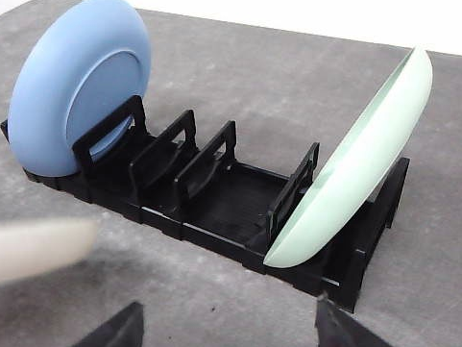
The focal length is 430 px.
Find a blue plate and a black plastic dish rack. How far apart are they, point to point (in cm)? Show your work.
Blue plate: pixel (90, 62), depth ≈ 39.1 cm
Black plastic dish rack: pixel (225, 205), depth ≈ 45.7 cm
Difference across the image ≈ 17.4 cm
Depth difference = 45.7 - 39.1 = 6.6 cm
Total distance = √(difference across the image² + depth difference²) = √(17.4² + 6.6²) = 18.6 cm
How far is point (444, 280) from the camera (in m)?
0.38
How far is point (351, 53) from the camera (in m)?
0.67
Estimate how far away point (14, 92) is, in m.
0.37
